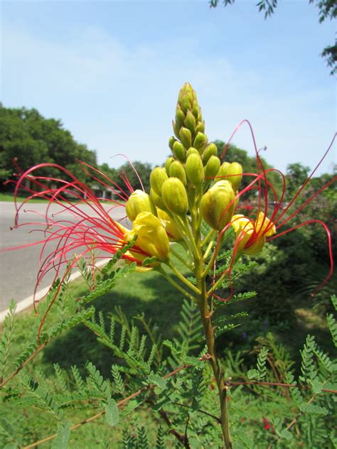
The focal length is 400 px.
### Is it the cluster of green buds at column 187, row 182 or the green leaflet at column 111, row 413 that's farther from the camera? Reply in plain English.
In terms of distance to the camera, between the cluster of green buds at column 187, row 182 and the green leaflet at column 111, row 413 the larger belongs to the cluster of green buds.

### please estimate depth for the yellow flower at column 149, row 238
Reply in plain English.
The yellow flower at column 149, row 238 appears at a camera distance of 18.7 centimetres.

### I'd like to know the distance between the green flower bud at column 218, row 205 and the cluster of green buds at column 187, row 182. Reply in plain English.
Straight-line distance, the green flower bud at column 218, row 205 to the cluster of green buds at column 187, row 182: 2.7 centimetres.

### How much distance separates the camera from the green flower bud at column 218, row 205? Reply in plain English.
From where the picture was taken, the green flower bud at column 218, row 205 is about 18.1 centimetres away.

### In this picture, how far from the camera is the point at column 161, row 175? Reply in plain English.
The point at column 161, row 175 sits 19.8 centimetres from the camera.

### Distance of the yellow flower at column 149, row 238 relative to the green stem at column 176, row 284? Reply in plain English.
The yellow flower at column 149, row 238 lies at a distance from the green stem at column 176, row 284 of about 2.6 centimetres.

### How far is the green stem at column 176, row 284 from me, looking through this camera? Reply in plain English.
The image puts the green stem at column 176, row 284 at a depth of 19.2 centimetres.

